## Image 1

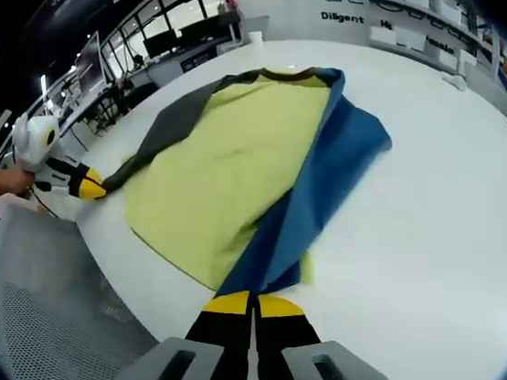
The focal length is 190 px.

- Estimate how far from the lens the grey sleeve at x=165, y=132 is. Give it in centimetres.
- about 29 centimeters
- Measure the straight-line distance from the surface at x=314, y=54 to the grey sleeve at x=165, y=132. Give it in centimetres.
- about 56 centimeters
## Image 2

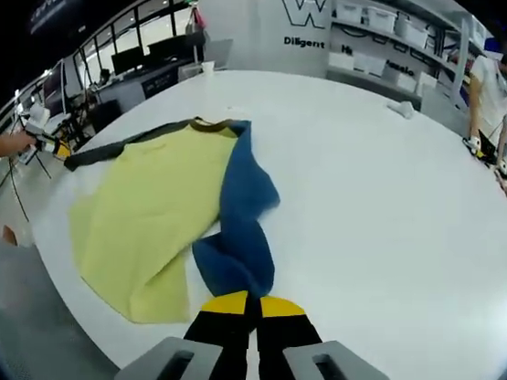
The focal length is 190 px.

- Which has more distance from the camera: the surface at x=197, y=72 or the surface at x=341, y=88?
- the surface at x=197, y=72
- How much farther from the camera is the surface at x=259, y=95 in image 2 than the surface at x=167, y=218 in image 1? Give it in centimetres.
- 41 centimeters
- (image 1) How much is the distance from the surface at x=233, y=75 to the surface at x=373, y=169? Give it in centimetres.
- about 34 centimeters
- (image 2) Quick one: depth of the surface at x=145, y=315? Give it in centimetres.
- about 16 centimeters
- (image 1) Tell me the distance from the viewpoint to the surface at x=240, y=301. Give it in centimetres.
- about 9 centimeters
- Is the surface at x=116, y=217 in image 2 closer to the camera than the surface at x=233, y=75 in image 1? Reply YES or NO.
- YES
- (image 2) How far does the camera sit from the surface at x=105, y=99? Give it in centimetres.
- about 187 centimeters
